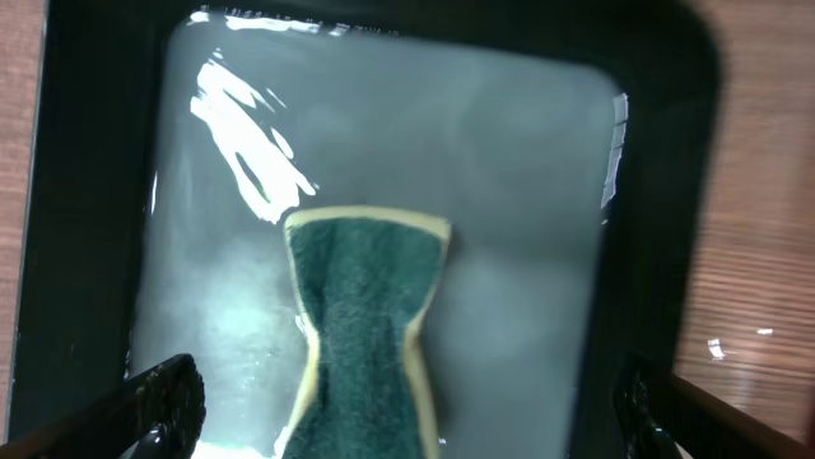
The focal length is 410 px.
Q1. Range to the green sponge?
A1. Around 125 millimetres.

Q2. Alignment to the green sponge, two components please: lateral and vertical.
A2. Left: 12 millimetres; up: 12 millimetres.

